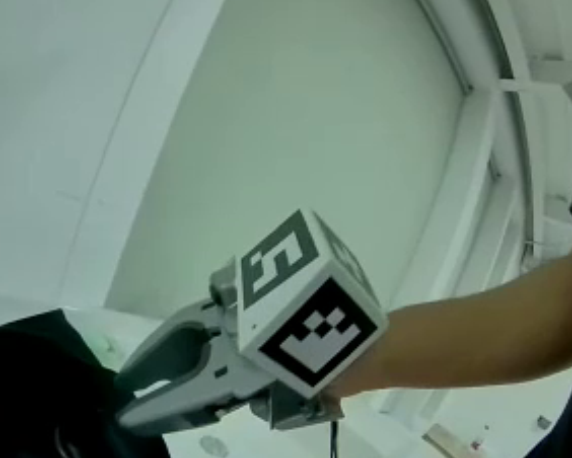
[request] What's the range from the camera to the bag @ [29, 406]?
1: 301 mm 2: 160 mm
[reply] 2
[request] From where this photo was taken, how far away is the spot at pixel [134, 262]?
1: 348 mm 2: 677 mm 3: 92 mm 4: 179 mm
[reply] 2
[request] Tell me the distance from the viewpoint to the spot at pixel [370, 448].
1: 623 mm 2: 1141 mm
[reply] 1
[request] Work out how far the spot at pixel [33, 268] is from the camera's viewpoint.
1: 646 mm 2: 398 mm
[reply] 2
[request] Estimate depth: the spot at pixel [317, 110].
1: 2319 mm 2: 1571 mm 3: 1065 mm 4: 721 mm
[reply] 3
